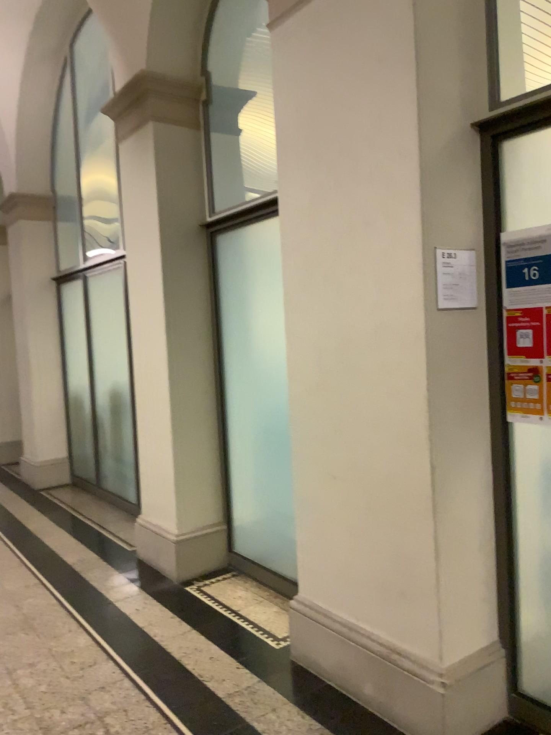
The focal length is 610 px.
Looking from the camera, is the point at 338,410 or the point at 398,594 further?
the point at 338,410

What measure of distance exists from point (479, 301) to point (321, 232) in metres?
0.69

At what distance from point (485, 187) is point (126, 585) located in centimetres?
296

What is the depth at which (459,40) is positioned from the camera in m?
2.18

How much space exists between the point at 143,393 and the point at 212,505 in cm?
86

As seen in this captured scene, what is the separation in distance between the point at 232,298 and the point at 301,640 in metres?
2.13

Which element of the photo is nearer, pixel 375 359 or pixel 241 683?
pixel 375 359

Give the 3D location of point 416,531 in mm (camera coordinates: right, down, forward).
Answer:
(508, 614, 2188)

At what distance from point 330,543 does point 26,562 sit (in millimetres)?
2522

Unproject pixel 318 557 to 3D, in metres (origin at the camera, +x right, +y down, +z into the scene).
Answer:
(0.19, 0.86, 2.66)

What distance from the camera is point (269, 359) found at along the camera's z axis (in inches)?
138

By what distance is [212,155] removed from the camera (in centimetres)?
388

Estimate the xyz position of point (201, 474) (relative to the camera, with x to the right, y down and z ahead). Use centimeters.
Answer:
(-46, 72, 387)

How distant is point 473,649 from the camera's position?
86.3 inches

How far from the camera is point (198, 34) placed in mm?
3766

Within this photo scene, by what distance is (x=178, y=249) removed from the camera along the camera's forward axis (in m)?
3.84

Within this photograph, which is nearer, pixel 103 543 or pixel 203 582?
pixel 203 582

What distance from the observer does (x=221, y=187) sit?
3971 millimetres

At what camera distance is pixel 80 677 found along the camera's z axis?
106 inches

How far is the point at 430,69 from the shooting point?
6.84 ft

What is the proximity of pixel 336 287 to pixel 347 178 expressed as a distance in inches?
16.5

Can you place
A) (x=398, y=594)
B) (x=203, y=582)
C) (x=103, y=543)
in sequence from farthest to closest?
(x=103, y=543) → (x=203, y=582) → (x=398, y=594)

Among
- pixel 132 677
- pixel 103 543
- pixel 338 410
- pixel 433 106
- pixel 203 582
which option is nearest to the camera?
pixel 433 106
